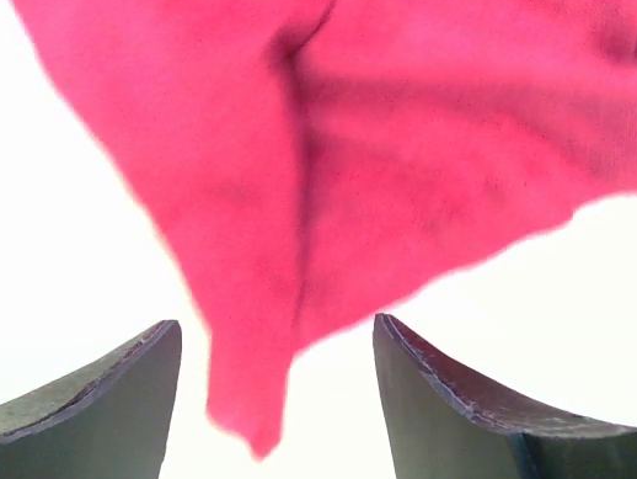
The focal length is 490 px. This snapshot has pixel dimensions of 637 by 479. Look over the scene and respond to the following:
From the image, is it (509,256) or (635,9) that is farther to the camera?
(509,256)

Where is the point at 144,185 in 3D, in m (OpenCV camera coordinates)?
(-0.071, -0.022, 0.195)

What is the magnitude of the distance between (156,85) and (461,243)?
13.3 centimetres

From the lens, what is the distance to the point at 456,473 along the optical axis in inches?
2.97

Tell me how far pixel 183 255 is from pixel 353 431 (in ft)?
0.39

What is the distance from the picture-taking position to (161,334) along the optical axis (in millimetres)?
125

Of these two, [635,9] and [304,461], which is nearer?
[635,9]

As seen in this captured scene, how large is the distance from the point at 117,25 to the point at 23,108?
0.176ft

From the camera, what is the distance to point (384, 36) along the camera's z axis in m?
0.18

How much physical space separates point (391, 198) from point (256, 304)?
0.07 meters

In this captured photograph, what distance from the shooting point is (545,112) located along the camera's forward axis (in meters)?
0.18

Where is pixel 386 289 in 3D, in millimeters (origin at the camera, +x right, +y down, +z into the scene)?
(29, 22, 209)

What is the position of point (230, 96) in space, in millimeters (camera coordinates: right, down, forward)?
(-33, -53, 181)

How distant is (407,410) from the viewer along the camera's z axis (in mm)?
108

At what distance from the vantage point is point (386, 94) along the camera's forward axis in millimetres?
182

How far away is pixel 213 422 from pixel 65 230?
113 millimetres

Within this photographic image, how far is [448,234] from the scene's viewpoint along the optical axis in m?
0.20

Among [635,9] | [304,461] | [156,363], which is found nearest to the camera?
[156,363]

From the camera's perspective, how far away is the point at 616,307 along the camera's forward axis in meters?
0.21

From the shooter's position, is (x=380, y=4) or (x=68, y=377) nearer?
(x=68, y=377)

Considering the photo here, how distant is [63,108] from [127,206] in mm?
45

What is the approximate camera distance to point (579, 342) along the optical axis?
0.21 metres

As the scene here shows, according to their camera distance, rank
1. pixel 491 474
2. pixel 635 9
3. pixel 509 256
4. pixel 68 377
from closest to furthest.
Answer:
pixel 491 474
pixel 68 377
pixel 635 9
pixel 509 256
